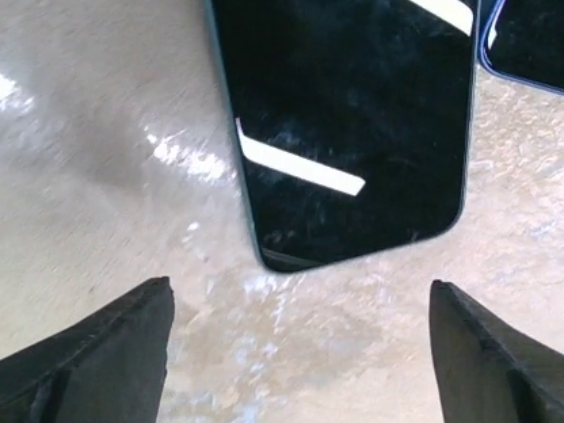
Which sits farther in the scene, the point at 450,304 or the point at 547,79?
the point at 547,79

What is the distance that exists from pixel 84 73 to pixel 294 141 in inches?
2.23

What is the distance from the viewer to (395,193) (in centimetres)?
18.1

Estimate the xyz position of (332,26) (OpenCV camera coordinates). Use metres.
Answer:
(0.013, -0.047, 0.146)

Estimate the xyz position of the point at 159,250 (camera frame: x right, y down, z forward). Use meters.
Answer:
(-0.037, 0.012, 0.181)

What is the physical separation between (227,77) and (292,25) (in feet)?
0.07

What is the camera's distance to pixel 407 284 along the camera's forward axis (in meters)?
0.21

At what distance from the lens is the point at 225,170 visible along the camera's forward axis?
17.1 cm

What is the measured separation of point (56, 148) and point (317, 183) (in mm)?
72

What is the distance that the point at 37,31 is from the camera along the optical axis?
139 mm

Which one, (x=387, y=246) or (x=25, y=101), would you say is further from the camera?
(x=387, y=246)

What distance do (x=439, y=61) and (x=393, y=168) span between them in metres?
0.04

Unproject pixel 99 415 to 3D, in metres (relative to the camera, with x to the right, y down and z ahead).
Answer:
(-0.030, 0.034, 0.101)

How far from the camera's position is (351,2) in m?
0.14

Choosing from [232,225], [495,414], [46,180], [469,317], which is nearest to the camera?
[495,414]

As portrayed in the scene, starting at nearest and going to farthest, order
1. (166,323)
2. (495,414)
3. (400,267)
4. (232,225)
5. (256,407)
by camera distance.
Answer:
(495,414)
(166,323)
(232,225)
(400,267)
(256,407)

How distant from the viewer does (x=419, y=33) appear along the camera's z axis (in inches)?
5.97

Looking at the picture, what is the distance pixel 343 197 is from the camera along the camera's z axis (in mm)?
178

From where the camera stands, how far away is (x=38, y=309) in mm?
184

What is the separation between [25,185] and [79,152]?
0.056 ft

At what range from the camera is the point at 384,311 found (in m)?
0.22

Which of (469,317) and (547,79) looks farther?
(547,79)

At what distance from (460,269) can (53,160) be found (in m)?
0.14
